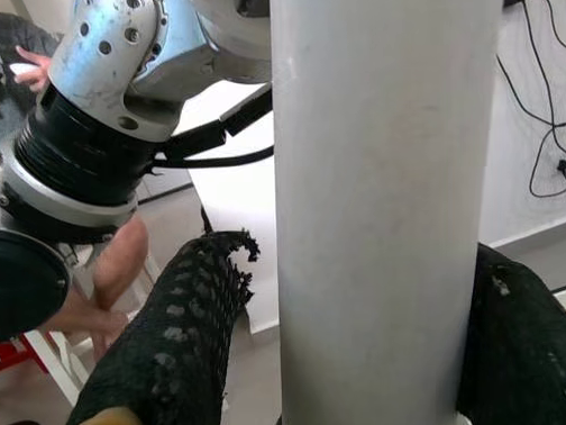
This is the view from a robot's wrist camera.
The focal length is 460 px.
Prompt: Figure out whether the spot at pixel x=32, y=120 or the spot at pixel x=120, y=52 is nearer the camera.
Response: spot at pixel x=120, y=52

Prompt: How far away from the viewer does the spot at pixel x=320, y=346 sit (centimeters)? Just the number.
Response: 7.2

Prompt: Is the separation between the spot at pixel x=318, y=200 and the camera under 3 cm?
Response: No

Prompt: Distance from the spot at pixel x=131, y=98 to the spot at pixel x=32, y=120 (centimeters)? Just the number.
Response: 5.3

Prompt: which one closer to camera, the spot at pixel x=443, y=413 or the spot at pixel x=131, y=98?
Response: spot at pixel x=443, y=413

